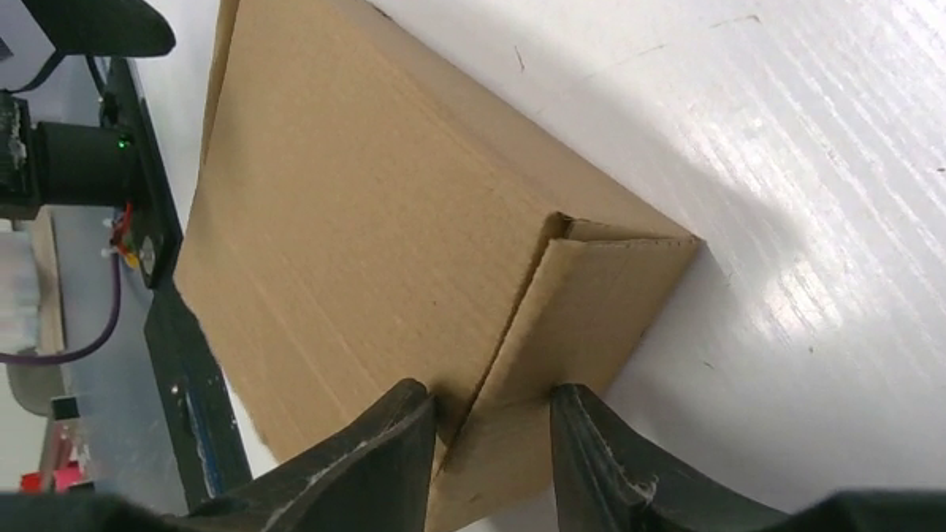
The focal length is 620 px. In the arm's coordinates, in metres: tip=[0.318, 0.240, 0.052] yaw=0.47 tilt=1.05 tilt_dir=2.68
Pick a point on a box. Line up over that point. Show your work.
Box: pixel (366, 208)
Going straight down, the gripper lands at: (492, 391)
Offset right in the picture ≈ -0.037 m
Offset up in the picture ≈ 0.045 m
Picture right, in the arm's axes = (cos(yaw), sin(yaw)) = (cos(0.47), sin(0.47)) = (0.892, 0.453)
Picture up, in the arm's axes = (-sin(yaw), cos(yaw)) = (-0.453, 0.892)
Move = offset right × picture right + offset up × picture up = -0.037 × (0.892, 0.453) + 0.045 × (-0.453, 0.892) = (-0.053, 0.023) m
New position = tip + move = (0.318, 0.240) + (-0.053, 0.023) = (0.265, 0.263) m
Distance to move = √((-0.053)² + 0.023²) = 0.058 m
Lined up to begin with (within 0.02 m)? 0.058 ≥ 0.02, so no
